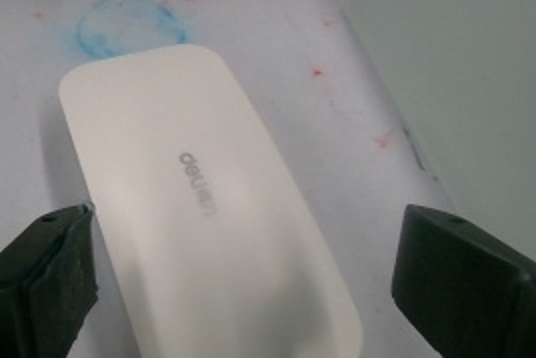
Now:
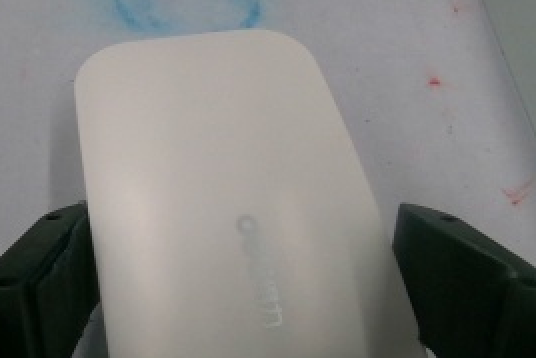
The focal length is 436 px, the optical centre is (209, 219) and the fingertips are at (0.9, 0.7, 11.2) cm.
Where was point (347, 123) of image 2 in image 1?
[256, 108]
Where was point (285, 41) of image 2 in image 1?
[203, 48]
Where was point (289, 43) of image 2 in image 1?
[206, 53]
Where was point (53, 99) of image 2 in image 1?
[40, 111]
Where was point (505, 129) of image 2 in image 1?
[369, 99]
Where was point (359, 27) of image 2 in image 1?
[258, 41]
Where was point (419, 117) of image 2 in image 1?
[308, 96]
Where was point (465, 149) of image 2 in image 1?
[343, 114]
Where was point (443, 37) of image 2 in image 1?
[319, 42]
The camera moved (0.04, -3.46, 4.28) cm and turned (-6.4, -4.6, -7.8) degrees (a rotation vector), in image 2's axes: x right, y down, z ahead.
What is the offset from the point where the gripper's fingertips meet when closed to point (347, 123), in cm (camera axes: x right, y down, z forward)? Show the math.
Match in image 1: (256, 108)
Lens distortion: small
Without the rotation = (256, 108) rotated by (6.4, 4.6, 7.8) degrees = (313, 63)
Shift in y = 63 - 123 = -60 px
Pixels from centre = 63 - 219 = -156 px
Depth = (focal length · move down - pixels from centre · move ahead) / shift = (436 · (-3.46) - (-156) · 4.28) / (-60) = (-1508.56 - (-667.68)) / (-60) = -840.88 / (-60) = 14.0 cm
Right of the camera = (x - centre x) · depth / focal length = (347 - 209) · 14.0 / 436 = 4.4 cm
Down from the camera = (y - centre y) · depth / focal length = (123 - 219) · 14.0 / 436 = -3.1 cm
From the fingertips = (right, down, depth) - fingertips = (4.4, -3.1, 14.0) - (0.9, 0.7, 11.2) = (3.5, -3.8, 2.8) cm
Between the fingers? no
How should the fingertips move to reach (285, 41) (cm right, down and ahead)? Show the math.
Match in image 1: (203, 48)
Lens distortion: small
Without the rotation = (203, 48) rotated by (6.4, 4.6, 7.8) degrees = (267, -9)
Shift in y = -9 - 41 = -50 px
Pixels from centre = -9 - 219 = -228 px
Depth = (focal length · move down - pixels from centre · move ahead) / shift = (436 · (-3.46) - (-228) · 4.28) / (-50) = (-1508.56 - (-975.84)) / (-50) = -532.72 / (-50) = 10.7 cm
Right of the camera = (x - centre x) · depth / focal length = (285 - 209) · 10.7 / 436 = 1.9 cm
Down from the camera = (y - centre y) · depth / focal length = (41 - 219) · 10.7 / 436 = -4.4 cm
From the fingertips = (right, down, depth) - fingertips = (1.9, -4.4, 10.7) - (0.9, 0.7, 11.2) = (1.0, -5.1, -0.5) cm
Between the fingers? no
